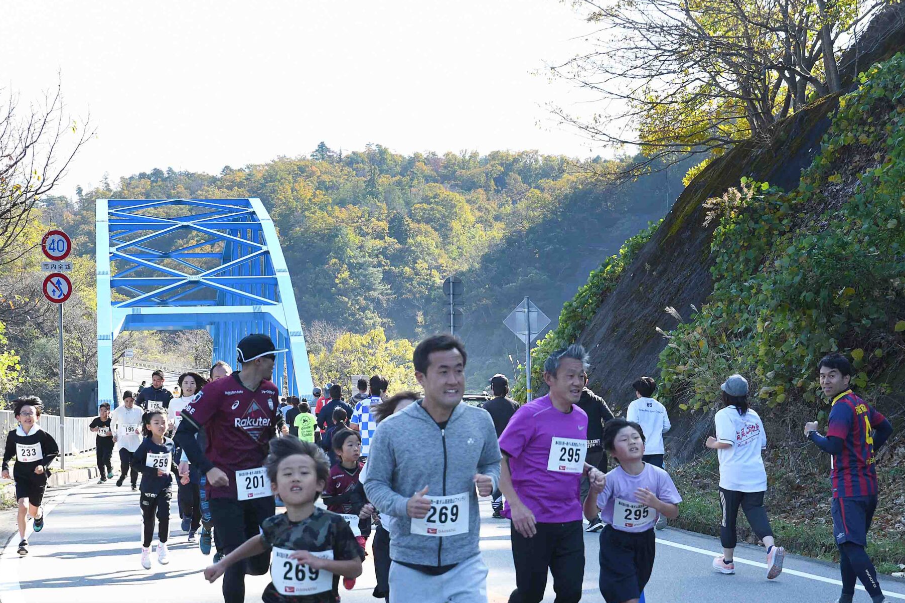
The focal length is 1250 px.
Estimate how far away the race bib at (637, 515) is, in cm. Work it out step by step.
Opposite edges: (613, 515), (656, 515)
True size ~ 22.7 cm
Size in pixels = 656 - 613 = 43 px
Distance from the camera = focal length * true size / size in pixels = 1250 * 22.7 / 43 = 659.9 cm
